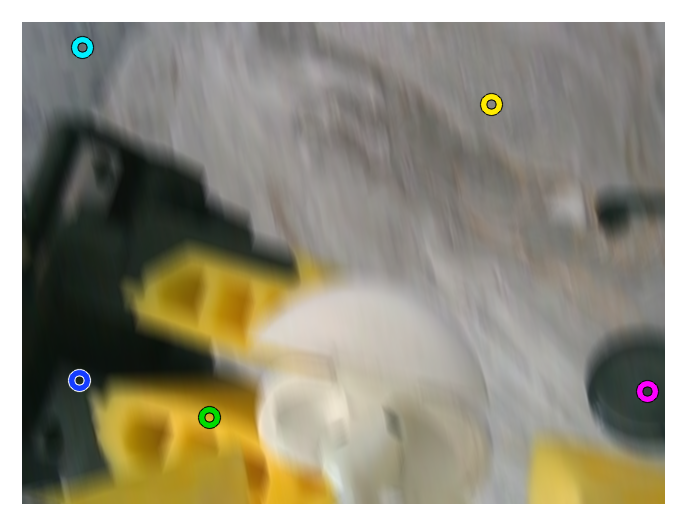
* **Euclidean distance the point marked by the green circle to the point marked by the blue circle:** 39 mm.
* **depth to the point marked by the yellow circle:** 317 mm.
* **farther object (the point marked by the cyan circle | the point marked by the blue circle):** The point marked by the cyan circle.
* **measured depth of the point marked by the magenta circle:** 221 mm.
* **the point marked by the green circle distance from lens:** 124 mm.
